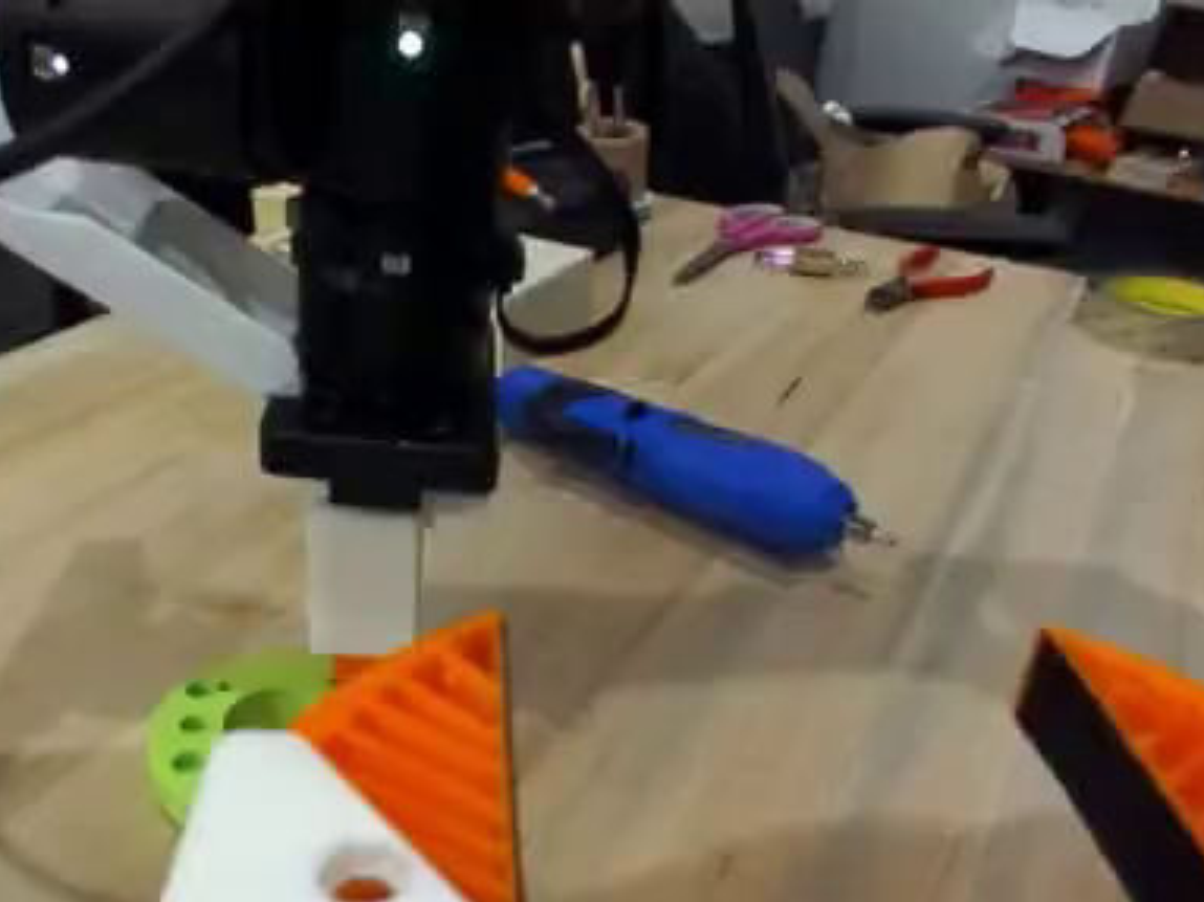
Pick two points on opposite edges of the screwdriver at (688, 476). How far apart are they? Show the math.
Physical size ~ 4.4 cm
Edges: (673, 511), (711, 425)
Apparent size = sqrt((711 - 673)**2 + (511 - 425)**2) = 94 px
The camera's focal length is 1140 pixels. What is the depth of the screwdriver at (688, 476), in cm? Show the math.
Distance from the camera = focal length * physical size / apparent size = 1140 * 4.4 / 94 = 53.4 cm
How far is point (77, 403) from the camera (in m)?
0.642
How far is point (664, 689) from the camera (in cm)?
44.8
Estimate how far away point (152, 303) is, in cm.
30.8
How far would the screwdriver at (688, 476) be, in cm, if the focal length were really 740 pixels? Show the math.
Distance from the camera = focal length * physical size / apparent size = 740 * 4.4 / 94 = 34.6 cm
